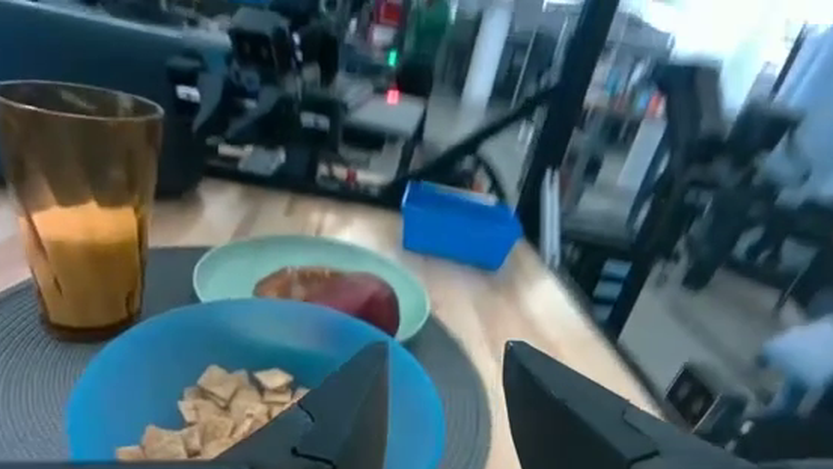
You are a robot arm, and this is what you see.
Could you estimate how far the bowl at x=220, y=379 is from the camera in centimetres? Answer: 29.7
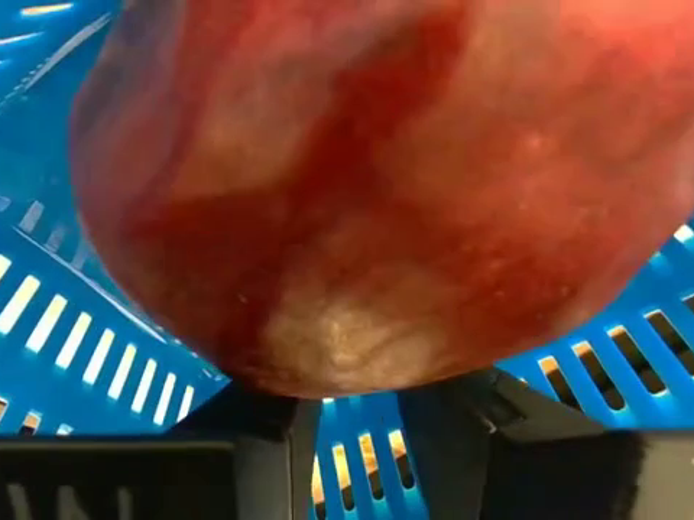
Could you estimate how far the red fruit at x=385, y=188 is from the camera in centimetres? Answer: 5.1
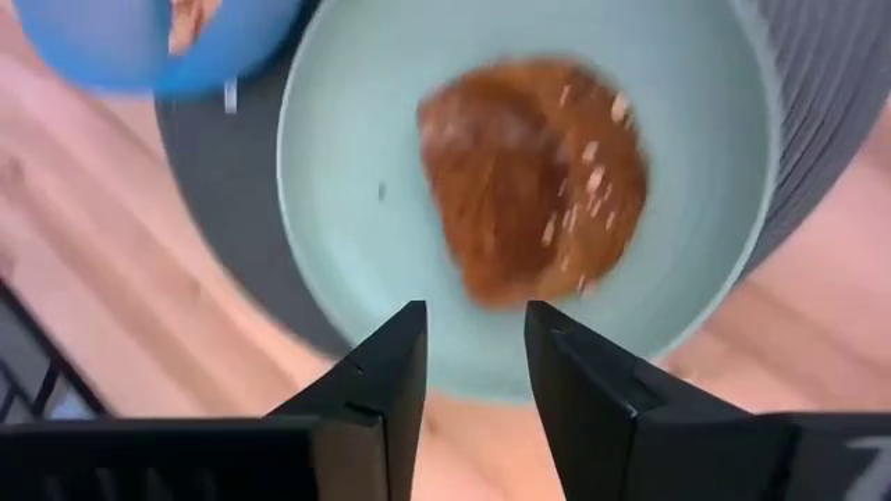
Could you estimate how far the bread is from the camera in centimetres? Answer: 18.5
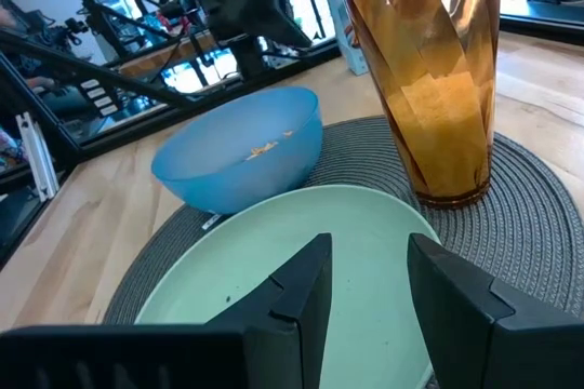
Could you estimate how far the bowl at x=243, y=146 is from the camera in centimetres? Answer: 41.4
